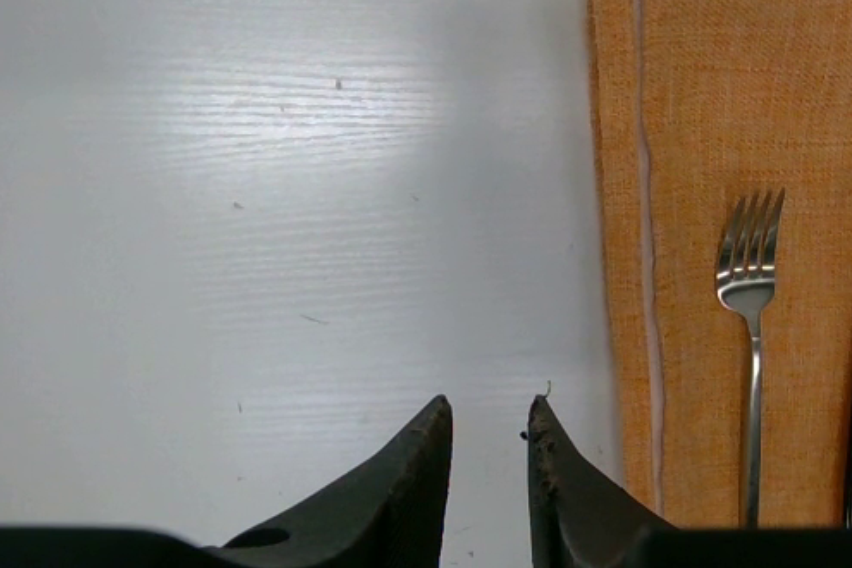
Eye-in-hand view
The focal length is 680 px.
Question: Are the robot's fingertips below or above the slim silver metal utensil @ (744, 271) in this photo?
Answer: below

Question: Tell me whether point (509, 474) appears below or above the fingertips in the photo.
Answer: below

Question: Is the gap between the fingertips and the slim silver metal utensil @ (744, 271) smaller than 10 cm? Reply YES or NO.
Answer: NO

